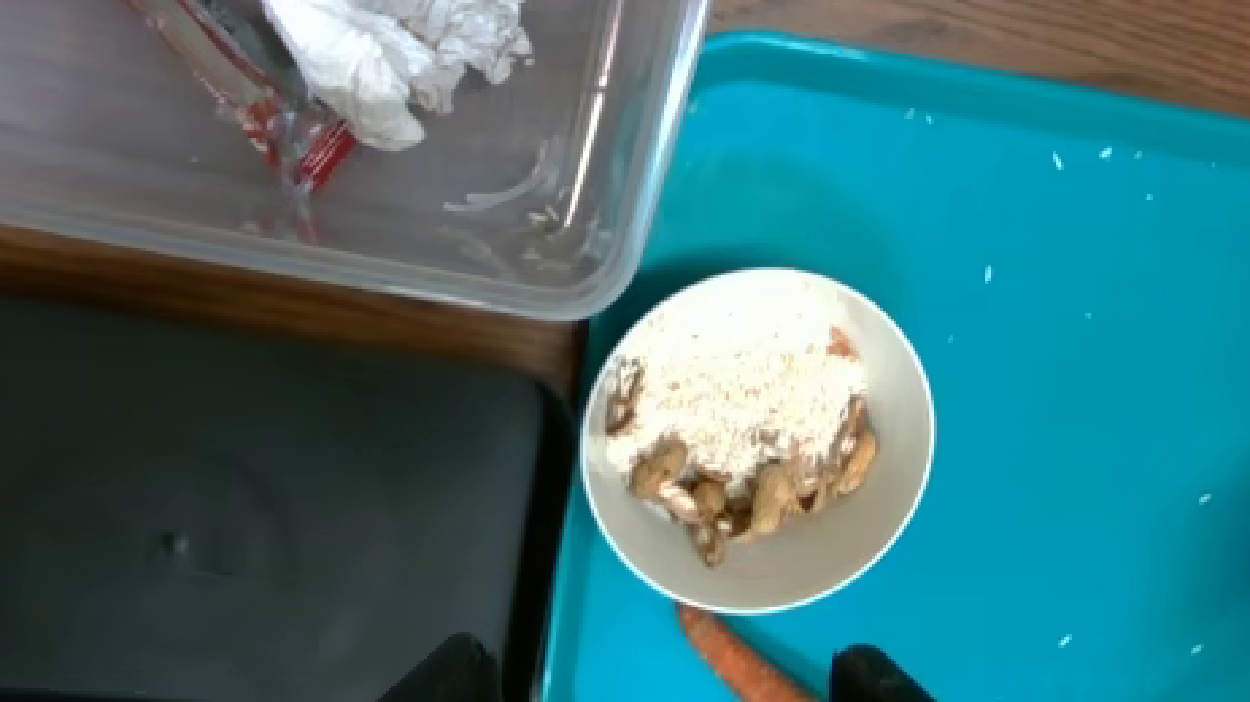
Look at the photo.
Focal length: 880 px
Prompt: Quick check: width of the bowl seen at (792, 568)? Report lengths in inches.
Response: 4.8 in

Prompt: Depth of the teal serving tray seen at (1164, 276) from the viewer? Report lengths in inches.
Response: 13.8 in

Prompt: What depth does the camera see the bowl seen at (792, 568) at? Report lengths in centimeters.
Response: 31.5 cm

